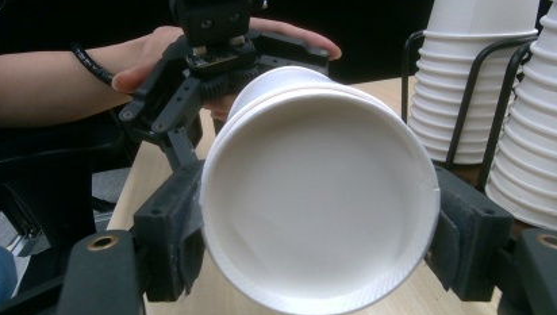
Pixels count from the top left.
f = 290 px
is the point at 22,112 nearer to camera compared to the point at 153,244
True or false? -> False
Camera distance of the point at 283,11? In inches, please. Digits only. -> 45.7
Determine whether the point at 403,253 is positioned at a distance of less than 1 in from the camera. True or false? -> False
Give an estimate of the distance between the point at 22,112 and the point at 79,218. In inches, please. Digits only. -> 7.4
Find the distance between the point at 403,253 and the point at 47,239. In inches, please. Digits only. -> 21.7
what is distance between the point at 153,244 and the point at 283,11
In inches, please. Digits only. -> 49.1
